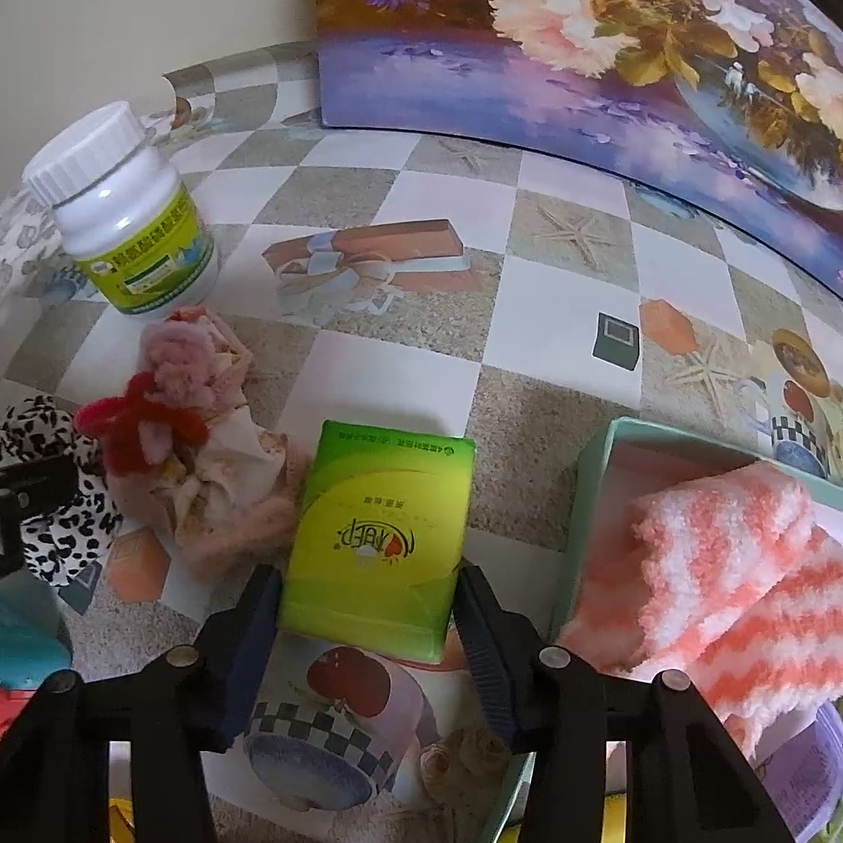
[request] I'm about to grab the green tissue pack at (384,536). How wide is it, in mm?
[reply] 45 mm
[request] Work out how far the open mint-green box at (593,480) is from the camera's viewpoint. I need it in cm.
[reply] 10.7 cm
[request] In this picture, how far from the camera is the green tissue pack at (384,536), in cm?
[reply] 11.2 cm
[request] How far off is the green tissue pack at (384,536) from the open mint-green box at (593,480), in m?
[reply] 0.060 m
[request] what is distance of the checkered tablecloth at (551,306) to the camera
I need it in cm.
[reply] 15.9 cm
